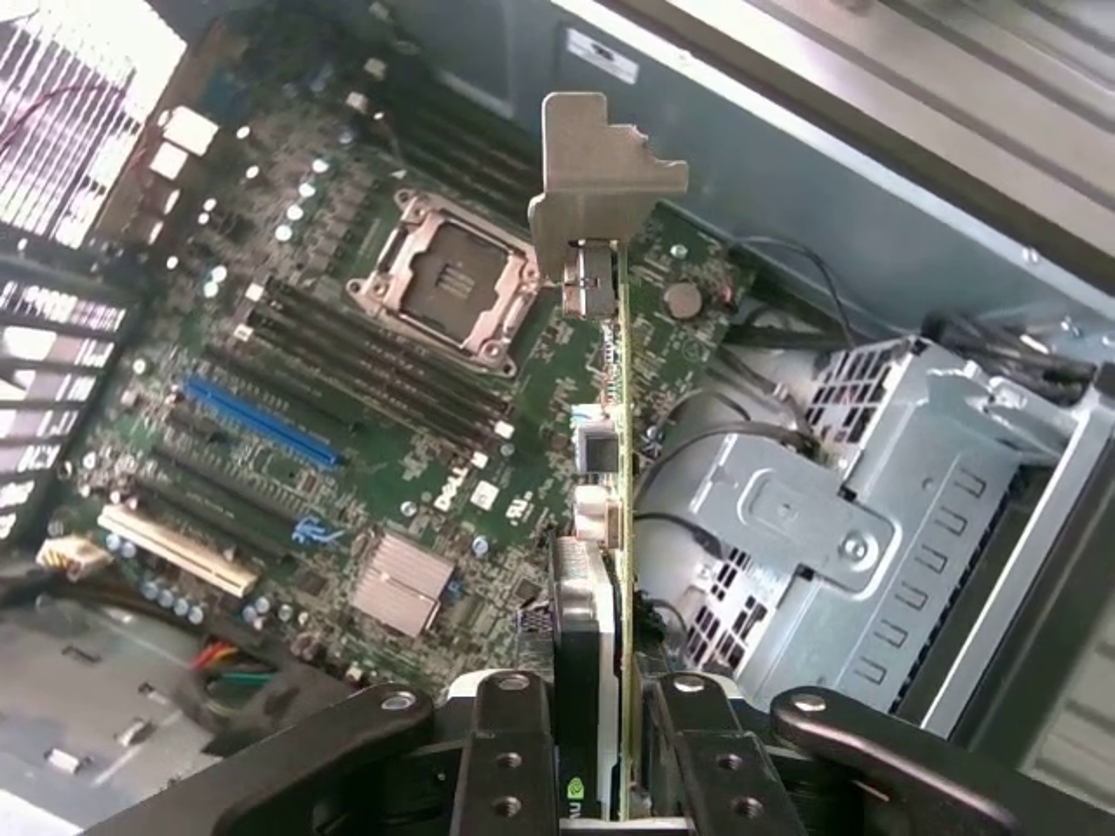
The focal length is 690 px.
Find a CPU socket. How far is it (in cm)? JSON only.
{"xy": [455, 283], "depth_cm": 37.3}
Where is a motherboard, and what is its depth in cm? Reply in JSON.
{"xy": [326, 457], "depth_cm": 36.6}
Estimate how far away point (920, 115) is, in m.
0.411
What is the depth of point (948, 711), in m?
0.234
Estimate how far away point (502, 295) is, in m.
0.371
